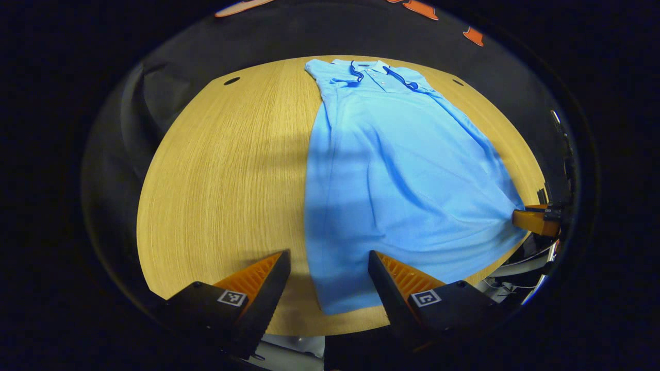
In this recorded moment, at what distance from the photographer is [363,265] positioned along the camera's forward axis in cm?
13.7

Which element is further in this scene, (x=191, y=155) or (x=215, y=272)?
(x=191, y=155)

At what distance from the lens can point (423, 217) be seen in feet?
0.482

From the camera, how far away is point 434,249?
13.4 centimetres

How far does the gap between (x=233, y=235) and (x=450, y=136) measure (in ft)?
1.106

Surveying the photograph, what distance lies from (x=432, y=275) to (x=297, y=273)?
0.449ft

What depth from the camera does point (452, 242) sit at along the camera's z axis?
133 millimetres

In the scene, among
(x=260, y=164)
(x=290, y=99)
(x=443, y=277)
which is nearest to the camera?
(x=443, y=277)

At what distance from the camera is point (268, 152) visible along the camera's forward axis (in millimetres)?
200

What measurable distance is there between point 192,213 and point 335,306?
0.714 feet

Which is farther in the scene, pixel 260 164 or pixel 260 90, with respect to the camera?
pixel 260 90

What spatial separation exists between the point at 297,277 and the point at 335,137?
18.3cm

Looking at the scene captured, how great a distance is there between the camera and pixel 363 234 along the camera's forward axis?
147mm

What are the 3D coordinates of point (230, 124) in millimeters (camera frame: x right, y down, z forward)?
(-178, -132, 233)

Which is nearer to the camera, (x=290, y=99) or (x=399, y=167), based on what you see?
(x=399, y=167)

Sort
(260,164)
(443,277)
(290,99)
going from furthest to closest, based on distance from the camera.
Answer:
(290,99)
(260,164)
(443,277)

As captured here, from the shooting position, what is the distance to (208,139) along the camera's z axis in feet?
0.727

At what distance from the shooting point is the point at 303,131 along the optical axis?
213 millimetres

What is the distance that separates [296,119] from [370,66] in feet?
1.026

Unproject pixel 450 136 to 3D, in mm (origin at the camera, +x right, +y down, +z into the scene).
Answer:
(191, -96, 197)

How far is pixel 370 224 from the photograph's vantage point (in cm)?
15.0

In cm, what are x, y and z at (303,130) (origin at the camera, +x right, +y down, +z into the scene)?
(-3.7, -9.5, 21.5)

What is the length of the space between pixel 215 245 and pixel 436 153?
307mm
